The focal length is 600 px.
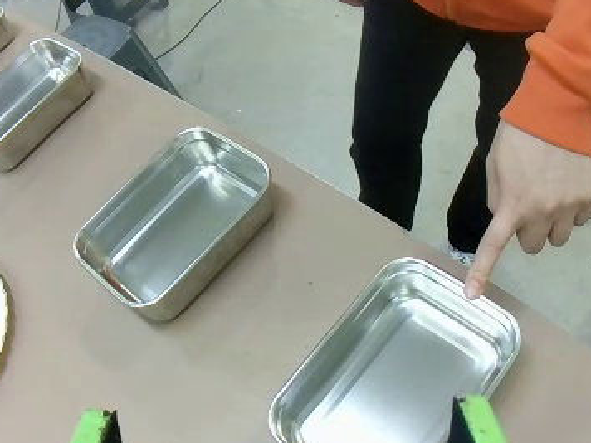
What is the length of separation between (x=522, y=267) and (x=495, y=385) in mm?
1128

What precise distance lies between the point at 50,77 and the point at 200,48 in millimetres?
1473

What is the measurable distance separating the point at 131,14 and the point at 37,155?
1.840 meters

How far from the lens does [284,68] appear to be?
203.0cm

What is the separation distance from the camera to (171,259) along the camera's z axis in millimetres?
589

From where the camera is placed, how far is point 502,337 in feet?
1.506

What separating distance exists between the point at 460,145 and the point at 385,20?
2.945 feet

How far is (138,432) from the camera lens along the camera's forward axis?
496mm

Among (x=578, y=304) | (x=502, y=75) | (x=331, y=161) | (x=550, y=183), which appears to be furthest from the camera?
(x=331, y=161)

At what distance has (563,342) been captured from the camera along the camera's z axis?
473 mm

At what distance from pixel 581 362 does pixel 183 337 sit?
0.358 m

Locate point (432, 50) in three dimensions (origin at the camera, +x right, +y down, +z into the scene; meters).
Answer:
(0.219, -0.272, 0.913)

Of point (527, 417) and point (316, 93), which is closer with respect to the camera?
point (527, 417)

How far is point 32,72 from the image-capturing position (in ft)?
2.555

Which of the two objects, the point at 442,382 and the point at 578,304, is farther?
the point at 578,304

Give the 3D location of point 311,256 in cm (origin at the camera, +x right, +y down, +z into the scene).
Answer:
(1.5, 3.3, 56.3)

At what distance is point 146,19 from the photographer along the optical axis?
7.836 ft

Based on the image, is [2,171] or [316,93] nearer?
[2,171]

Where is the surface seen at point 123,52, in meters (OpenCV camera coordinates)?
(-0.496, -0.501, 1.659)

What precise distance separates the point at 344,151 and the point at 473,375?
134.2cm

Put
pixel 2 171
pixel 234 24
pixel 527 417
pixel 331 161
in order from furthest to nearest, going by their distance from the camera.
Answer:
1. pixel 234 24
2. pixel 331 161
3. pixel 2 171
4. pixel 527 417

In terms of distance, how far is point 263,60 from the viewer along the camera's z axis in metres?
2.071

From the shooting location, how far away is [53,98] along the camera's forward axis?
69.9 cm
